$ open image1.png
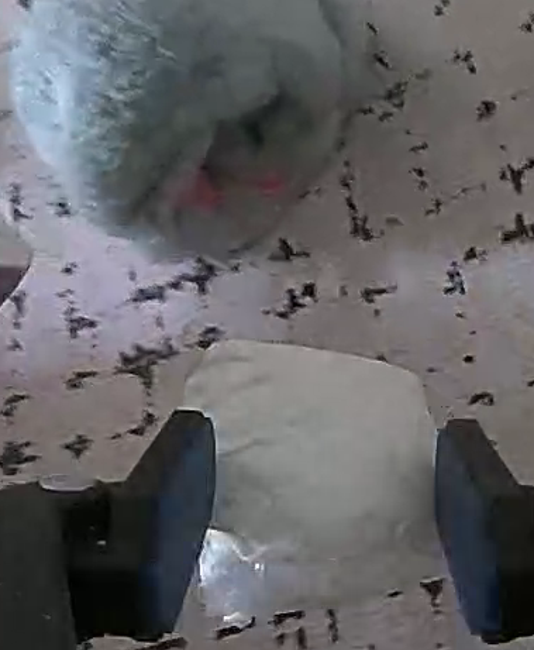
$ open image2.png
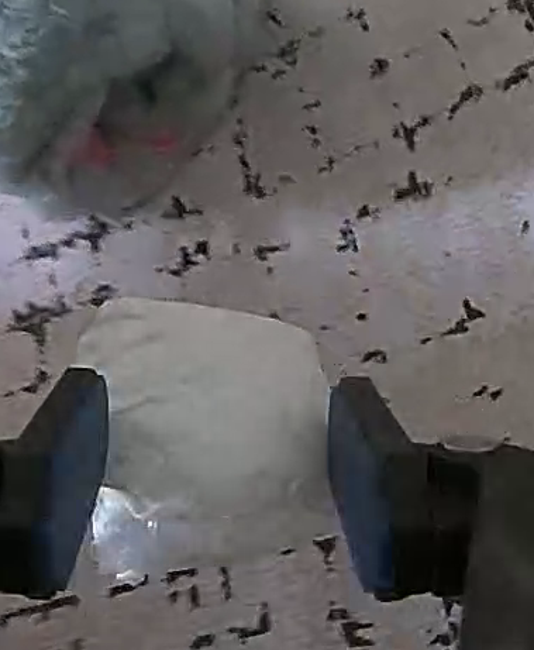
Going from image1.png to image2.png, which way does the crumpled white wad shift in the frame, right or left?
Left

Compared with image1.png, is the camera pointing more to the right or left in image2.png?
Right

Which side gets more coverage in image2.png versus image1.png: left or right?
Right

